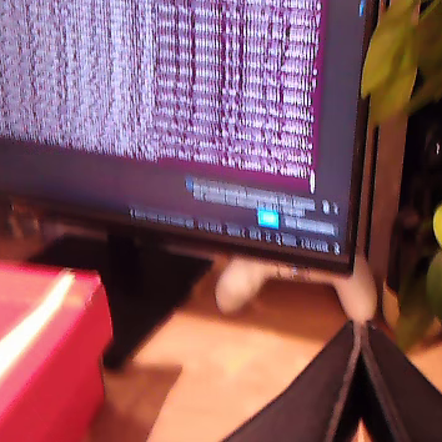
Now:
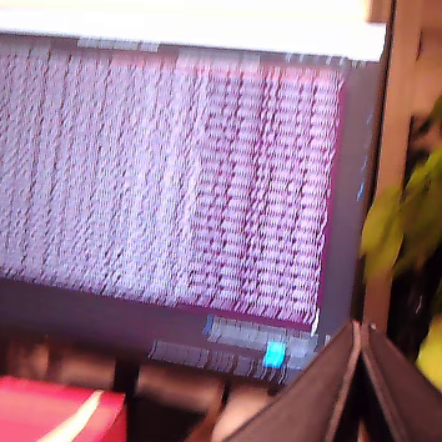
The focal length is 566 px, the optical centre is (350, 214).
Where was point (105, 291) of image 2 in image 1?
[74, 146]
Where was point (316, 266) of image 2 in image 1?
[308, 113]
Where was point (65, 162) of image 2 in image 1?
out of view
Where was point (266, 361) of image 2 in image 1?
[259, 223]
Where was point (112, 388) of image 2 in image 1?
[111, 239]
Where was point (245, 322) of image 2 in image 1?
[229, 184]
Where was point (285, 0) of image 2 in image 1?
out of view
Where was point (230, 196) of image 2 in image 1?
[193, 26]
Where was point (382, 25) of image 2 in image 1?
out of view
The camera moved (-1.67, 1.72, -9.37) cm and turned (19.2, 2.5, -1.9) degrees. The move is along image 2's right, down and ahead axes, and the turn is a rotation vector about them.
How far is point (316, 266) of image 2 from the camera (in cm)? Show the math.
In image 1: (308, 113)
Lens distortion: small
Corrected for the turn = (308, 113) rotated by (-19.2, -2.5, 1.9) degrees = (283, 303)
Disparity in y = 303 - 266 = 37 px
Pixels from centre = 303 - 214 = 89 px
Depth = (focal length * move down - pixels from centre * move ahead) / disparity = (566 * 1.72 - 89 * (-9.37)) / 37 = (973.52 - (-833.93)) / 37 = 1807.45 / 37 = 48.9 cm
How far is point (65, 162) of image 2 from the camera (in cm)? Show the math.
In image 1: out of view, so can't triangulate
Depth by eye ≈ 53.7 cm
